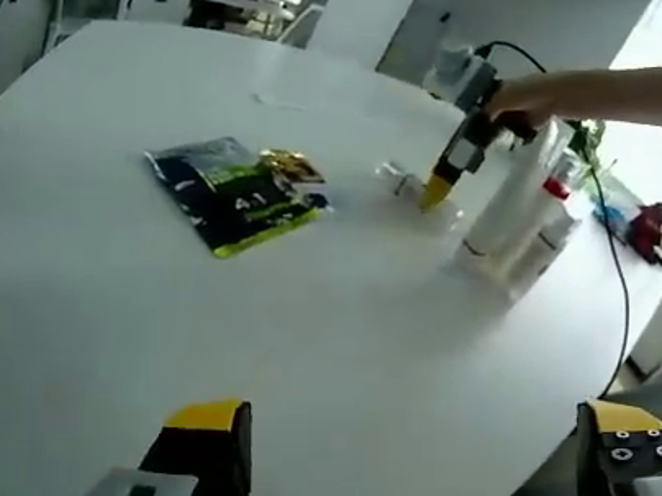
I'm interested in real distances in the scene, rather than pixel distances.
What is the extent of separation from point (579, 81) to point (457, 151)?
0.519ft

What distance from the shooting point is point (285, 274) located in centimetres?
26.5

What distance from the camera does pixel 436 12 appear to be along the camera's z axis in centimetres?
288.2

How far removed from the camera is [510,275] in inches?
13.02

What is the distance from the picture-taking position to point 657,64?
1339 mm

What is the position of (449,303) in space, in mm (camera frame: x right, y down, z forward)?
(108, 52, 302)

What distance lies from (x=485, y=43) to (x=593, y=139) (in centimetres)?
237.4

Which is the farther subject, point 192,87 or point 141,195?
point 192,87

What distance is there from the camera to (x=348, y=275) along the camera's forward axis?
28.7 cm

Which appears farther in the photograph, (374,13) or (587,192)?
(374,13)

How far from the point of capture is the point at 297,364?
208 mm

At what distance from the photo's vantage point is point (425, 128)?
0.768 meters

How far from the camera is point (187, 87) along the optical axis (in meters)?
0.468

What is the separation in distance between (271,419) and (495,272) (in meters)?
0.280

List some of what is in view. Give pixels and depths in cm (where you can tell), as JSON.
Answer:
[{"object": "cable", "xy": [626, 298]}, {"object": "sachets", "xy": [233, 187], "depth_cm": 31.8}, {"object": "tall white bottle", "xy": [505, 193], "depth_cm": 28.7}, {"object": "shorter red-capped bottle", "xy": [548, 220], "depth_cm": 29.3}]

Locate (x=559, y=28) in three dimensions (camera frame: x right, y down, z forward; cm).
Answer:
(170.2, -181.7, 191.3)

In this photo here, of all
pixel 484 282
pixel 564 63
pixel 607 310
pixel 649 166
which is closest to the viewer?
pixel 484 282

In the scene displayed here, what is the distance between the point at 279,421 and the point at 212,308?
0.084 metres
